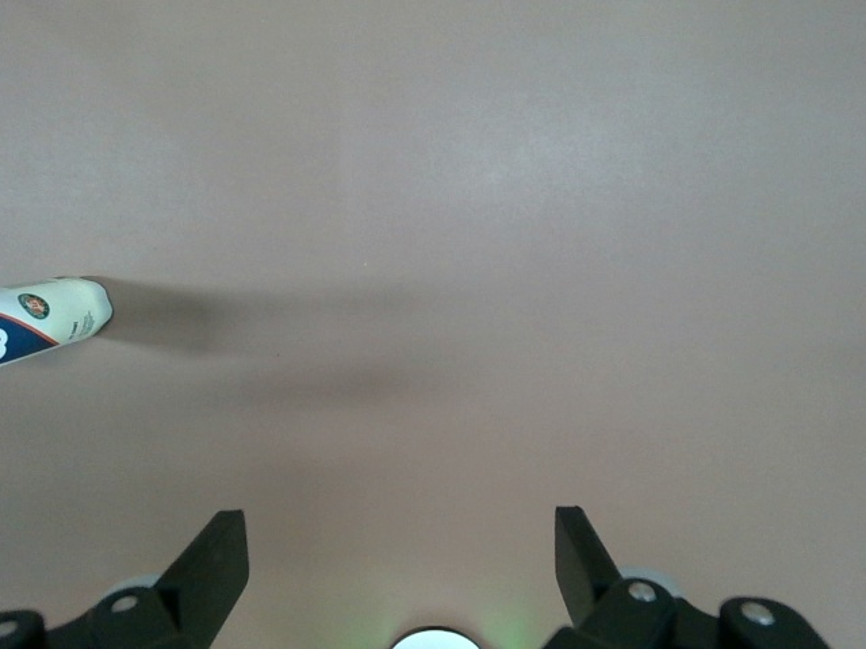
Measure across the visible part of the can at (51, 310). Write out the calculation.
Actual size ≈ 6.9 cm
Edges: (46, 281), (58, 345)
Apparent size = √((58 − 46)² + (345 − 281)²) = 65 px
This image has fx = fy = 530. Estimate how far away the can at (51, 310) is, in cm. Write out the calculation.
Depth = focal length × actual size / apparent size = 530 × 6.9 / 65 = 56.3 cm
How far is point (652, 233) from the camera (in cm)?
59.4
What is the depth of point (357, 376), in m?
0.636
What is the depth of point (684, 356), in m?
0.623
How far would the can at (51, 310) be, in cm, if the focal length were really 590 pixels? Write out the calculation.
Depth = focal length × actual size / apparent size = 590 × 6.9 / 65 = 62.6 cm
